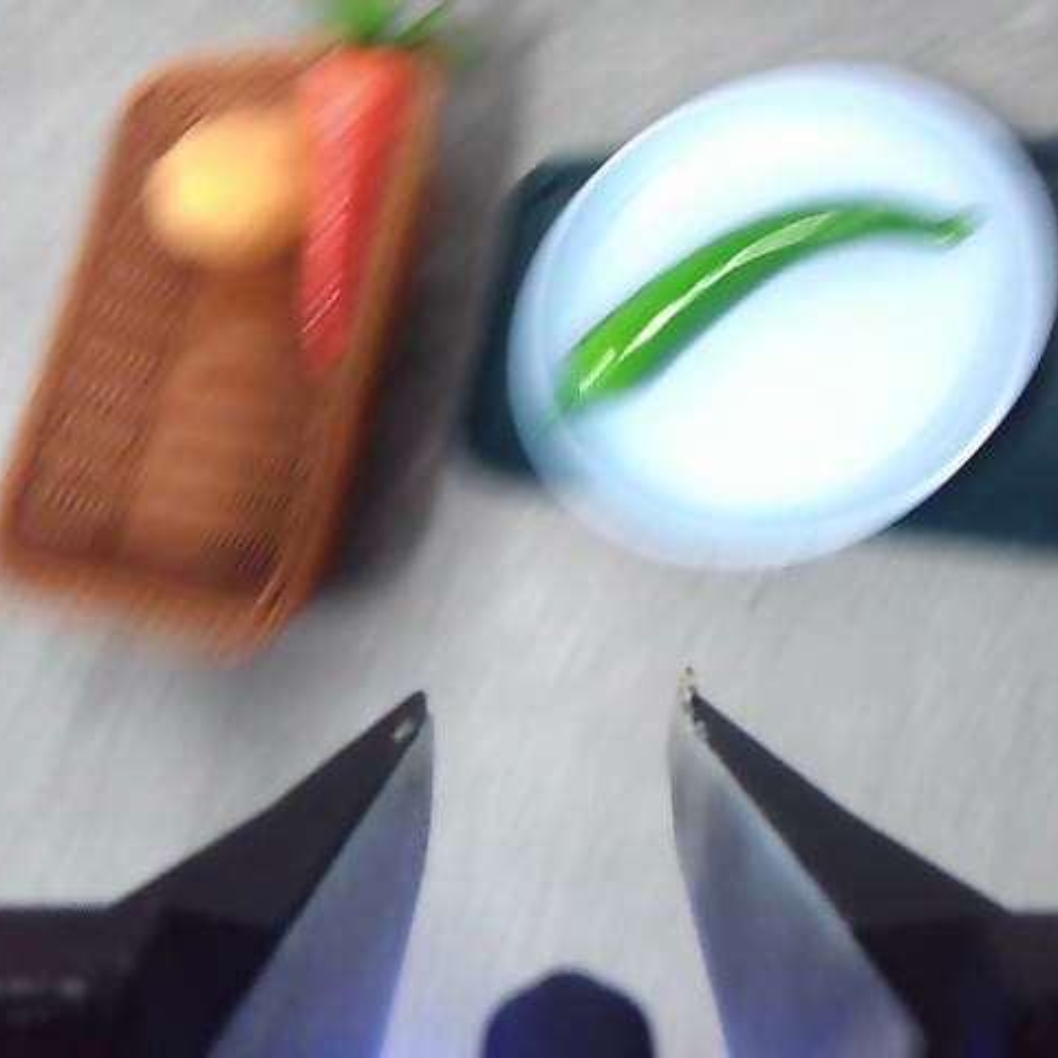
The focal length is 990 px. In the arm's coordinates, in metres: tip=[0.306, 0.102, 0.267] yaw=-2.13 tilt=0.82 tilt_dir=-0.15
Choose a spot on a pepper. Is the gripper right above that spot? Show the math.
Pepper: at (675, 307)
Going straight down, the gripper lands at: (824, 834)
Error right in the image ≈ -0.033 m
Error up in the image ≈ 0.194 m
Image right, in the arm's axes = (cos(yaw), sin(yaw)) = (cos(-2.13), sin(-2.13)) = (-0.531, -0.848)
Image up, in the arm's axes = (-sin(yaw), cos(yaw)) = (0.848, -0.531)
Move = error right × image right + error up × image up = -0.033 × (-0.531, -0.848) + 0.194 × (0.848, -0.531) = (0.182, -0.075) m
Goal = tip + move = (0.306, 0.102) + (0.182, -0.075) = (0.488, 0.027) m
Length of the move = √(0.182² + (-0.075)²) = 0.197 m
Lined up (within 0.02 m)? 0.197 ≥ 0.02, so no
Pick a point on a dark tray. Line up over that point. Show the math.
Dark tray: at (1052, 483)
Going straight down, the gripper lands at: (824, 834)
Error right in the image ≈ 0.088 m
Error up in the image ≈ 0.114 m
Image right, in the arm's axes = (cos(yaw), sin(yaw)) = (cos(-2.13), sin(-2.13)) = (-0.531, -0.848)
Image up, in the arm's axes = (-sin(yaw), cos(yaw)) = (0.848, -0.531)
Move = error right × image right + error up × image up = 0.088 × (-0.531, -0.848) + 0.114 × (0.848, -0.531) = (0.050, -0.135) m
Goal = tip + move = (0.306, 0.102) + (0.050, -0.135) = (0.356, -0.033) m
Length of the move = √(0.050² + (-0.135)²) = 0.144 m
Lined up before moving (within 0.02 m)? 0.144 ≥ 0.02, so no
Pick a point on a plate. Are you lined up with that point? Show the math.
Plate: at (816, 413)
Going straight down, the gripper lands at: (824, 834)
Error right in the image ≈ 0.014 m
Error up in the image ≈ 0.154 m
Image right, in the arm's axes = (cos(yaw), sin(yaw)) = (cos(-2.13), sin(-2.13)) = (-0.531, -0.848)
Image up, in the arm's axes = (-sin(yaw), cos(yaw)) = (0.848, -0.531)
Move = error right × image right + error up × image up = 0.014 × (-0.531, -0.848) + 0.154 × (0.848, -0.531) = (0.123, -0.094) m
Goal = tip + move = (0.306, 0.102) + (0.123, -0.094) = (0.429, 0.008) m
Length of the move = √(0.123² + (-0.094)²) = 0.155 m
Lined up (within 0.02 m)? 0.155 ≥ 0.02, so no
